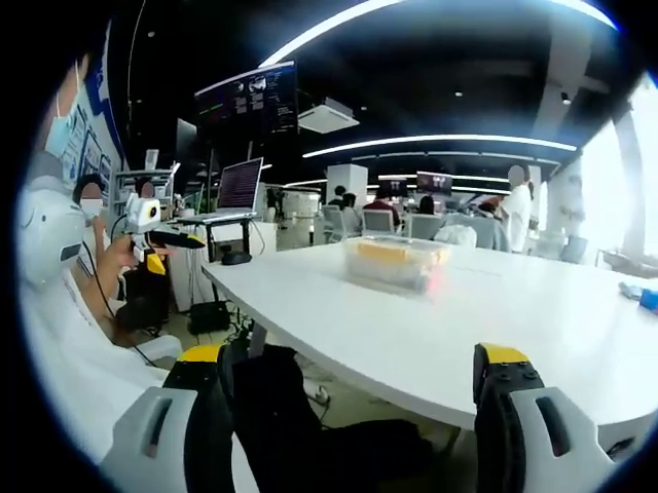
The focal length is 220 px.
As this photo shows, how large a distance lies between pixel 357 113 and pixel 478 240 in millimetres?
3378

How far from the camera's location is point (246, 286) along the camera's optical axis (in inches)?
16.94

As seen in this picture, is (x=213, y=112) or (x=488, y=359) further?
(x=213, y=112)

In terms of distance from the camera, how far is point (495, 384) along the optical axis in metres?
0.063

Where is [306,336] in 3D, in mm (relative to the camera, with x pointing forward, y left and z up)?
(271, 54, -115)

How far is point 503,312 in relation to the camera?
0.327m

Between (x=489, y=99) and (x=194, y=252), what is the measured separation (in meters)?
4.427

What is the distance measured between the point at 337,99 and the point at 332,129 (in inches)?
36.56

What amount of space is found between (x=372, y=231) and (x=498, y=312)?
258.9 centimetres

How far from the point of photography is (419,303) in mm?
389

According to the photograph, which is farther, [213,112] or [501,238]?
[501,238]

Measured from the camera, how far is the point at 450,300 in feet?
1.312

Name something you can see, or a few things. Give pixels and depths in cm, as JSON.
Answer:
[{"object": "white tabletop", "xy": [494, 329], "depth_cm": 27.6}]

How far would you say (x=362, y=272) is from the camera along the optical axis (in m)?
0.527

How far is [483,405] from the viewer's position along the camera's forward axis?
0.197ft

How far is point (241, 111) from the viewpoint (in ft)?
2.571

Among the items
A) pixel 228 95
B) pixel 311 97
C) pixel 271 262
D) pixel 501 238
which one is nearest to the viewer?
pixel 271 262

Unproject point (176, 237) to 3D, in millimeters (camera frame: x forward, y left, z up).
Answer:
(367, 375, 28)
